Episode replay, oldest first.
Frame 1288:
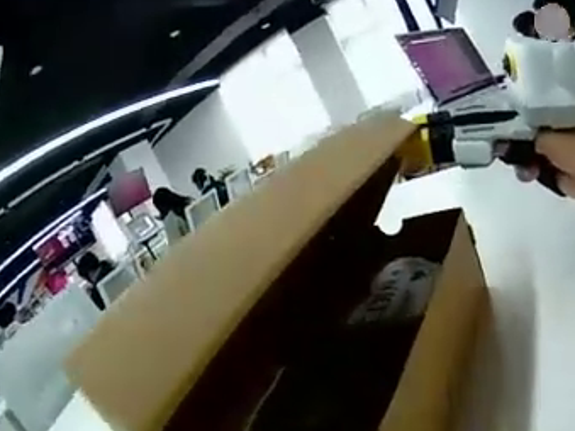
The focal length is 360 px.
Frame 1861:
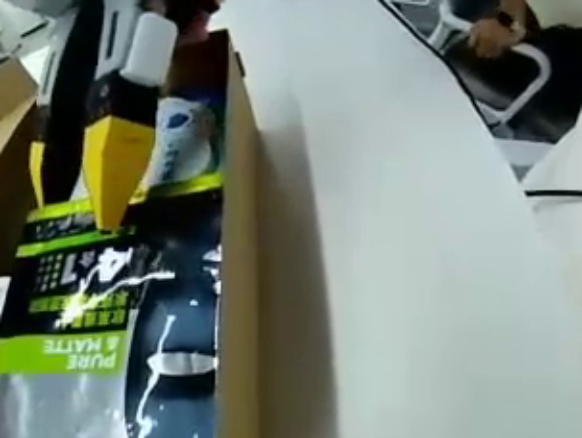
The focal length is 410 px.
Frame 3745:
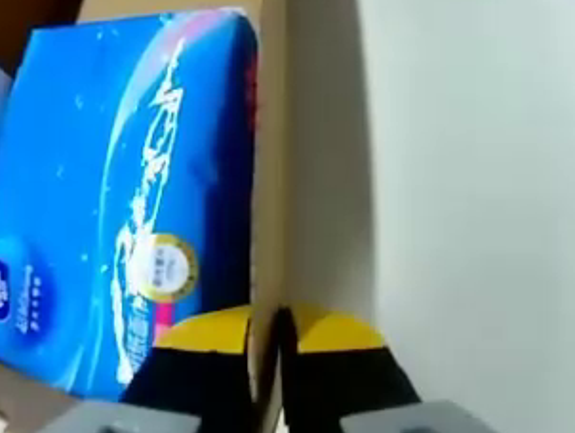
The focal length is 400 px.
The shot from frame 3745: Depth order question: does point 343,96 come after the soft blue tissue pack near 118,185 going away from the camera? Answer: yes
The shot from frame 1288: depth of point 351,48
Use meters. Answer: 4.73 metres
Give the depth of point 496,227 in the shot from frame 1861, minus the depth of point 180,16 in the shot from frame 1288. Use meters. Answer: -3.03 metres
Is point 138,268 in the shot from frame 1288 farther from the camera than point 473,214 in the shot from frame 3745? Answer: yes
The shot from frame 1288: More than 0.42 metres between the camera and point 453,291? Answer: no
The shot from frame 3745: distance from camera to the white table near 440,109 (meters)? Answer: 0.17 metres
